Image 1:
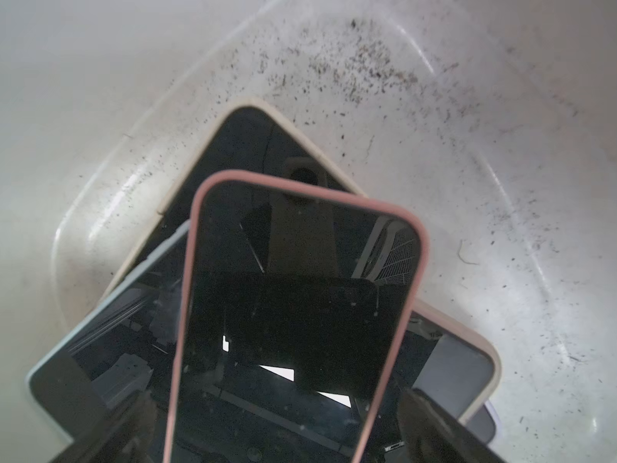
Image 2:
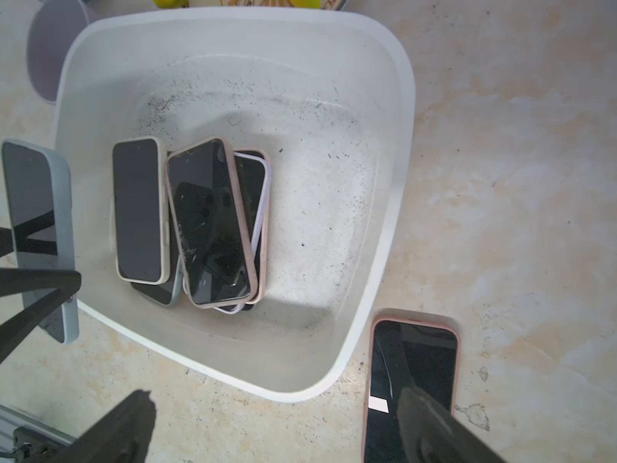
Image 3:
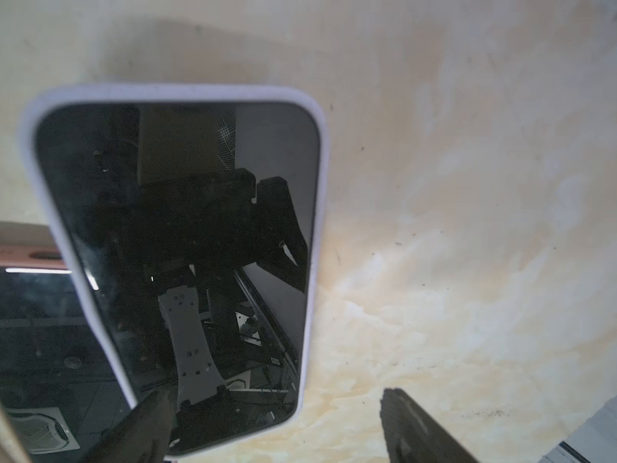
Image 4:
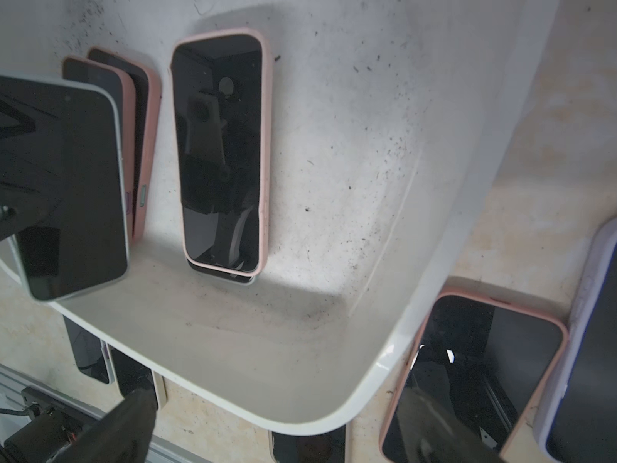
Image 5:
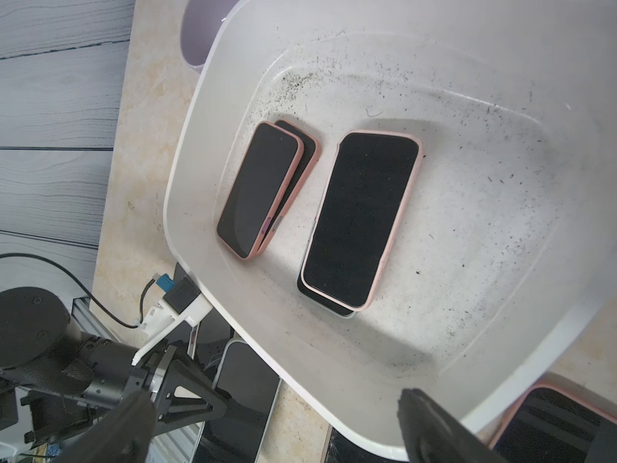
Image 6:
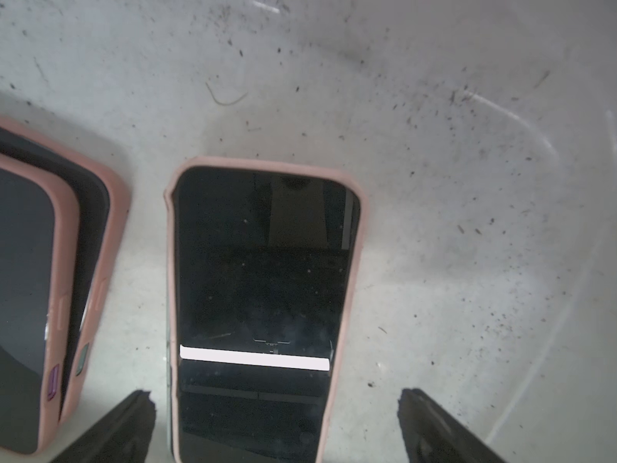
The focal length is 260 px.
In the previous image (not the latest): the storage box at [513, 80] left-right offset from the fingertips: right by 7 in
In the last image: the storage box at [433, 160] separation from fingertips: 4 in
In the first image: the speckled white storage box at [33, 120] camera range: 6 in
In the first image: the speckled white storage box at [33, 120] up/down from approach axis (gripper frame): up by 3 in
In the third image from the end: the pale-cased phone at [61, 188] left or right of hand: left
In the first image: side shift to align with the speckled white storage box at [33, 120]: left by 6 in
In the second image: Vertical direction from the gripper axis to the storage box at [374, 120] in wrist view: up
